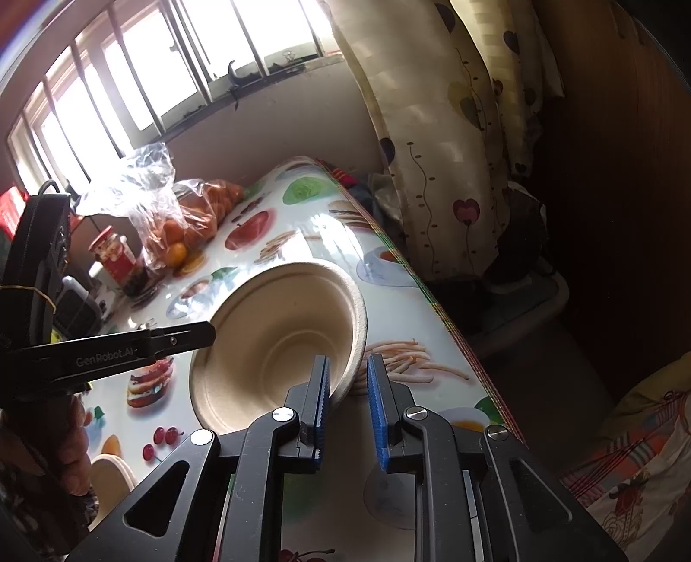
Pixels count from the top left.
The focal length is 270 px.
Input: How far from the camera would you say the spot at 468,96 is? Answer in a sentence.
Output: The distance from the camera to the spot at 468,96 is 24.8 centimeters.
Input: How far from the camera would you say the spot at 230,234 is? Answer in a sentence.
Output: The distance from the camera to the spot at 230,234 is 39.3 centimeters.
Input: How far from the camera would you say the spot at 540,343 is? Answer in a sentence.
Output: The distance from the camera to the spot at 540,343 is 58.1 centimeters.
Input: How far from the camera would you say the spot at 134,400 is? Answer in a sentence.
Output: The distance from the camera to the spot at 134,400 is 21.9 centimeters.
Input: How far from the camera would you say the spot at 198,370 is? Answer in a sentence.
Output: The distance from the camera to the spot at 198,370 is 16.0 centimeters.
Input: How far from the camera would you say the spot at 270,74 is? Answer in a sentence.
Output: The distance from the camera to the spot at 270,74 is 42.8 centimeters.
